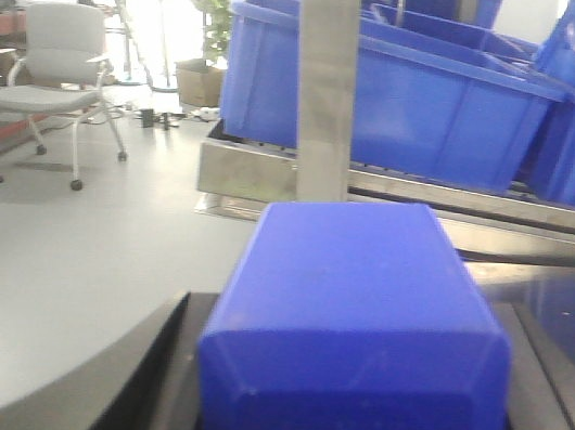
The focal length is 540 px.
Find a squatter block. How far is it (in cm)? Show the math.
Pixel: (347, 308)
Edge pixels: (199, 352), (509, 352)
Size in the image = 509 - 199 = 310 px
True size ≈ 4.3 cm
Distance from the camera = focal length * true size / size in the image = 540 * 4.3 / 310 = 7.5 cm
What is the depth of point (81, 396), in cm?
7.4
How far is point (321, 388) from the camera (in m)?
0.07
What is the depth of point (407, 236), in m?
0.11
